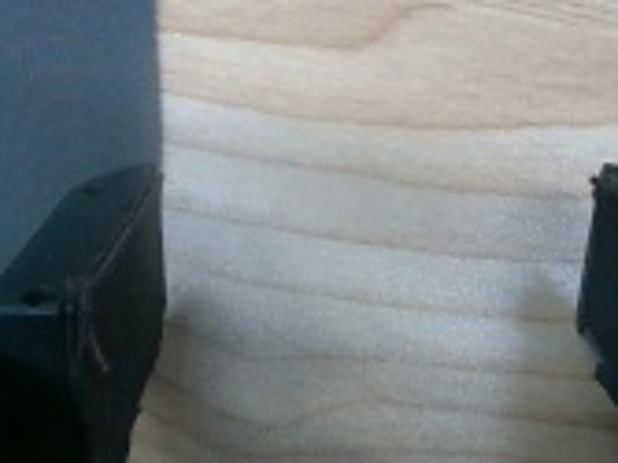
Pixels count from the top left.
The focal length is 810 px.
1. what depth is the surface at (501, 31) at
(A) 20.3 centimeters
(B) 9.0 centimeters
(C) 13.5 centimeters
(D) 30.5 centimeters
(C)
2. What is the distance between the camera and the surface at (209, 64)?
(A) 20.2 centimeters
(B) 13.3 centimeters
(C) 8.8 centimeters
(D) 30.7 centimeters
(B)
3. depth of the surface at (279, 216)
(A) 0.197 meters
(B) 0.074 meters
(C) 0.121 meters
(C)
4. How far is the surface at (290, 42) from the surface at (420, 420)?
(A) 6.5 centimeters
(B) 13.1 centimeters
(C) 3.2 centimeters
(A)
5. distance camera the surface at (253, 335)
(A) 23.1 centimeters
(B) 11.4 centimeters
(B)
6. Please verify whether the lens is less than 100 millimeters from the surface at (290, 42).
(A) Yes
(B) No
(B)
